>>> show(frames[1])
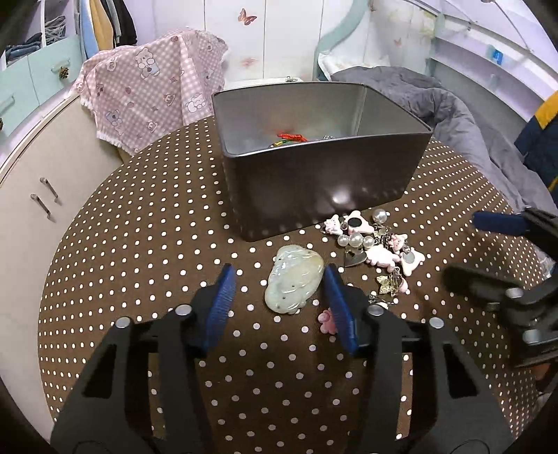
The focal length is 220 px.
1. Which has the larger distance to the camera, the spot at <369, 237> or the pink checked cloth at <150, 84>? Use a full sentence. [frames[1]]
Of the two, the spot at <369, 237> and the pink checked cloth at <150, 84>, the farther is the pink checked cloth at <150, 84>.
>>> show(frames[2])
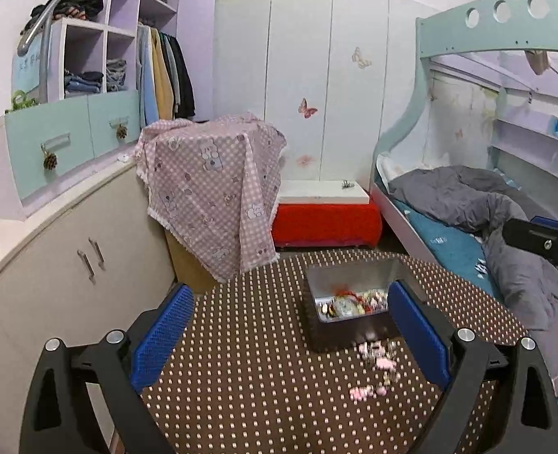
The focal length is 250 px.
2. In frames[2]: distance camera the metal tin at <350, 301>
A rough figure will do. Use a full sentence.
The metal tin at <350, 301> appears at a camera distance of 0.34 meters.
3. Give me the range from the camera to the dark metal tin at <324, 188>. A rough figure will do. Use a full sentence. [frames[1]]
The distance between the camera and the dark metal tin at <324, 188> comes out to 0.12 meters.
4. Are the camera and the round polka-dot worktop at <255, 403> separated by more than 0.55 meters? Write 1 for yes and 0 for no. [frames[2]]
0
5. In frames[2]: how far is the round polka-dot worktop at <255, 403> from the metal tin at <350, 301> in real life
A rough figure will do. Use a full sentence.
Measured point to point, the metal tin at <350, 301> and the round polka-dot worktop at <255, 403> are 0.19 meters apart.
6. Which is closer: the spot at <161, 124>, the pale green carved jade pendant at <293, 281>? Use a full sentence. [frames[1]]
Comparing how far the spot at <161, 124> and the pale green carved jade pendant at <293, 281> are from the camera, the nearer is the pale green carved jade pendant at <293, 281>.
